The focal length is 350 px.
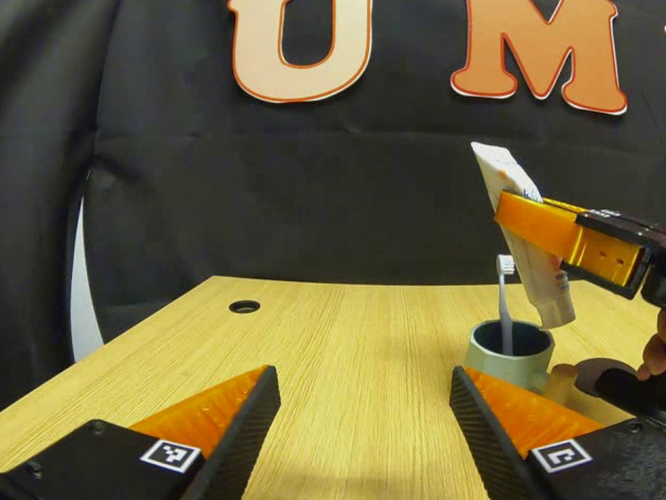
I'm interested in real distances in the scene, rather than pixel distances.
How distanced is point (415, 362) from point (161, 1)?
3.080ft

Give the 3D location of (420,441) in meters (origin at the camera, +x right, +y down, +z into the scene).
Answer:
(0.072, 0.195, 0.251)

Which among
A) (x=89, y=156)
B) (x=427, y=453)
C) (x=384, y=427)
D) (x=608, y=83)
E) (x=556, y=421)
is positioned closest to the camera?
(x=556, y=421)

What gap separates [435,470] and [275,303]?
0.442m

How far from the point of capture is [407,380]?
35.0 cm

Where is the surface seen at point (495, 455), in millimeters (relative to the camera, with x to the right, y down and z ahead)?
(50, 78, 82)

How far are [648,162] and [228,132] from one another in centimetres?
87.8

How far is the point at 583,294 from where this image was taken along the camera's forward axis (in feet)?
1.749

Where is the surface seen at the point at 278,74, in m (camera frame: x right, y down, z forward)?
(-0.111, -0.371, 0.556)

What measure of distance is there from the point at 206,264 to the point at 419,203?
1.582 feet

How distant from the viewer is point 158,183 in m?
0.633

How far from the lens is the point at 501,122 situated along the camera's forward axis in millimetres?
514

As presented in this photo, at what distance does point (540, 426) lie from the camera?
3.41 inches

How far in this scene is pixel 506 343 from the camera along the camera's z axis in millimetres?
296

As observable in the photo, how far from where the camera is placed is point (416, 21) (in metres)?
0.464

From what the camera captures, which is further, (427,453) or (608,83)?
(608,83)

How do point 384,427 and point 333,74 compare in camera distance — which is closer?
point 384,427

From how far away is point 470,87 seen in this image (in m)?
0.497

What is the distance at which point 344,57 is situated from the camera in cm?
52.1

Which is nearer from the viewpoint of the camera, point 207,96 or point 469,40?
point 469,40

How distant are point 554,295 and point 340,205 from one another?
45.9cm

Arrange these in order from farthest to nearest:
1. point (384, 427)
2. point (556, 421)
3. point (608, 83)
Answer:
point (608, 83), point (384, 427), point (556, 421)

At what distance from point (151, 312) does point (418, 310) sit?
0.579 m
